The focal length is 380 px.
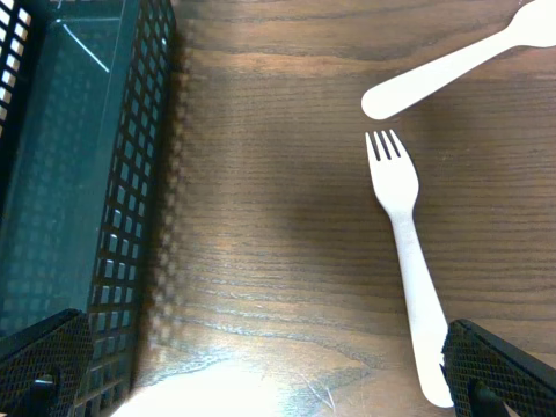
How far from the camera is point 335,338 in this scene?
21.2cm

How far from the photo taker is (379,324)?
212 millimetres

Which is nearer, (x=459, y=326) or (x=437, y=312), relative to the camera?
(x=459, y=326)

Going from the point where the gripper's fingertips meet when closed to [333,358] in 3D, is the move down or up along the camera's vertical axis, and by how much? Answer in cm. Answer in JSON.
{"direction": "down", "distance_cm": 4.9}

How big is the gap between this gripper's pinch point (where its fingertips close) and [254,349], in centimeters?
12.7

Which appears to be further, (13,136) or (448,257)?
(13,136)

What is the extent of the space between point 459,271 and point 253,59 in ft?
0.617

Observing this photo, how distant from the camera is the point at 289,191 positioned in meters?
0.234

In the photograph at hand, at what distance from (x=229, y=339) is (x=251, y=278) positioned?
0.121 ft

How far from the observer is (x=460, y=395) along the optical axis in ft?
0.292

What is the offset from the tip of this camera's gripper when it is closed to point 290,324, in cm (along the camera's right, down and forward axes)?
(1.1, 3.2, 12.0)

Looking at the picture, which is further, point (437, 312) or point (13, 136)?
point (13, 136)

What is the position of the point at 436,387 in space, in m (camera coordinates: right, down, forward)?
(0.083, 0.094, 0.200)

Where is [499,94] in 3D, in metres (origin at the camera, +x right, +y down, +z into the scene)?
(0.140, -0.072, 0.240)

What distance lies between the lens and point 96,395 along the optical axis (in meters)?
0.171

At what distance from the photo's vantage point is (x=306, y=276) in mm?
221

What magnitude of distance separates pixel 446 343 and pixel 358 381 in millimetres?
124

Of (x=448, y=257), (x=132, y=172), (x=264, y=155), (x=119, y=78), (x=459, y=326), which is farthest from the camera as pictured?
(x=264, y=155)

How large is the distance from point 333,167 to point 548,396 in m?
0.182

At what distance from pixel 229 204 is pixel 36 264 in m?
0.128

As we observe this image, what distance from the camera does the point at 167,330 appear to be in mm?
218

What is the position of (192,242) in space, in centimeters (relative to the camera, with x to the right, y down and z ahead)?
(-5.2, 2.1, 23.0)

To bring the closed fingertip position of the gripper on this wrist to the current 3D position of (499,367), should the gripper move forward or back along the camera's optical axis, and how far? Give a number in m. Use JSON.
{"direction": "back", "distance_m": 0.020}

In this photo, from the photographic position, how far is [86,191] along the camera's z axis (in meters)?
0.240

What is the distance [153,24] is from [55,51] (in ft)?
0.340

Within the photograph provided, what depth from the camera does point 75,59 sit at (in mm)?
265

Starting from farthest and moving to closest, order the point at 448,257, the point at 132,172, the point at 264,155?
1. the point at 264,155
2. the point at 448,257
3. the point at 132,172
